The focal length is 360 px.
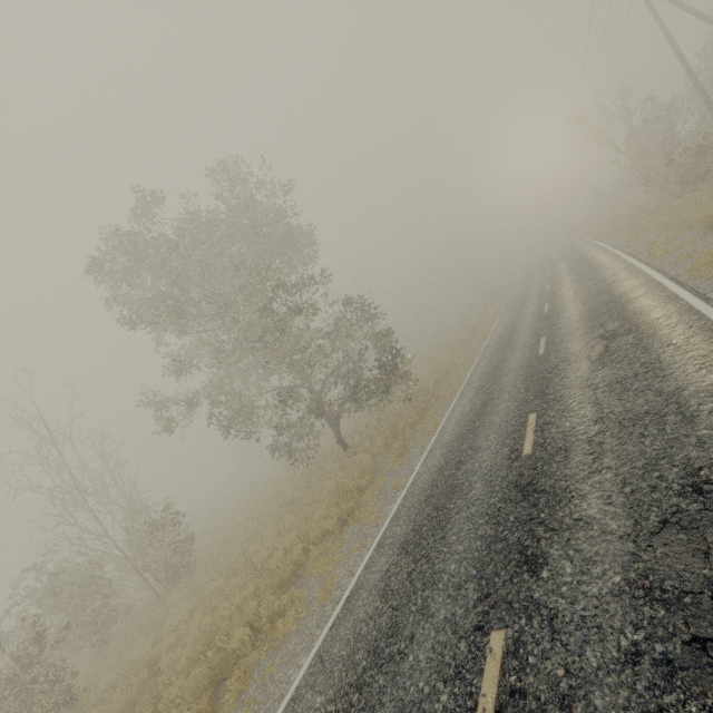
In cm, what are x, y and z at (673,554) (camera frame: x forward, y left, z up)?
(350, -312, -194)

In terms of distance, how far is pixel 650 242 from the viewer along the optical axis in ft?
50.9

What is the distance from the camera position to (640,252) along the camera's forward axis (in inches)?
599

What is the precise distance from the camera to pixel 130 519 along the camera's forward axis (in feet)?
56.0

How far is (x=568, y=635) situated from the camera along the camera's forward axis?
3.46m

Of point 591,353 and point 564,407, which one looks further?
point 591,353

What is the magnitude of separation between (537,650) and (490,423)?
604 cm

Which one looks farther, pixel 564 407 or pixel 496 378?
pixel 496 378

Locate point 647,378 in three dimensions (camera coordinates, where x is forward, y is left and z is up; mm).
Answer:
(6457, -5277, -393)

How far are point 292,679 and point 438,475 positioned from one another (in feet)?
15.8

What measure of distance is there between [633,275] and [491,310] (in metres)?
20.2

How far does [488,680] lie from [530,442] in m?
4.35

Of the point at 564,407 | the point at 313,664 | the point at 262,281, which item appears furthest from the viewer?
the point at 262,281

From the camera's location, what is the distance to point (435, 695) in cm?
380

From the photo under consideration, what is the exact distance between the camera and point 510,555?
15.8 feet

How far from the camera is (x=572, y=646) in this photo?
3350mm

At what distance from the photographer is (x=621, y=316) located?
990 centimetres

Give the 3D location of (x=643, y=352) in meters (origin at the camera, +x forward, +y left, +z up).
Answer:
(7.38, -5.94, 0.08)

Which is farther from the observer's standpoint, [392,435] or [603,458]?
[392,435]

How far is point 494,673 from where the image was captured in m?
3.59

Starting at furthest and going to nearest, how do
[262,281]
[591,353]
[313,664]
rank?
[262,281] > [591,353] > [313,664]

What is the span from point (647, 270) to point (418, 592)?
1313 cm
